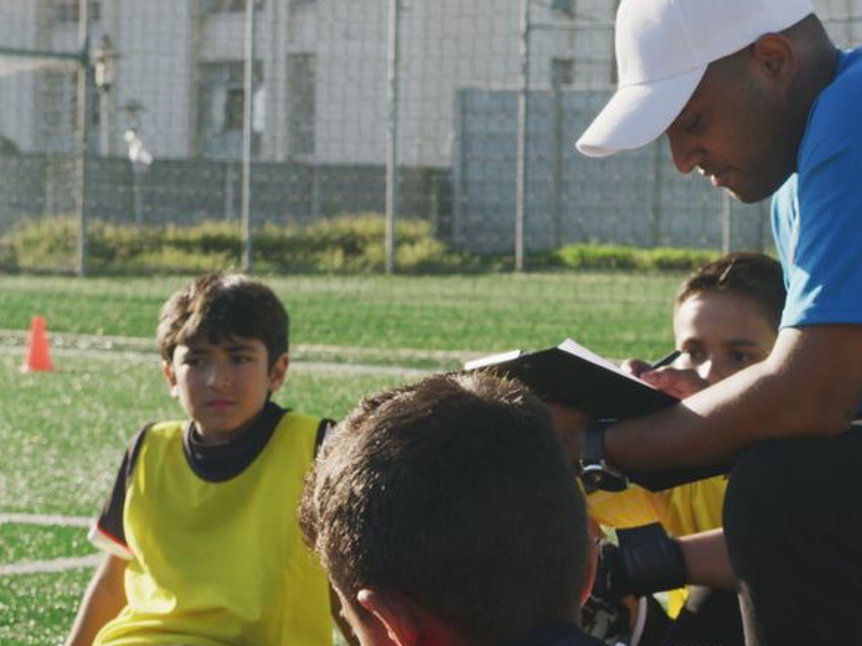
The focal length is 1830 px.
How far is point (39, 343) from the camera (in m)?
10.83
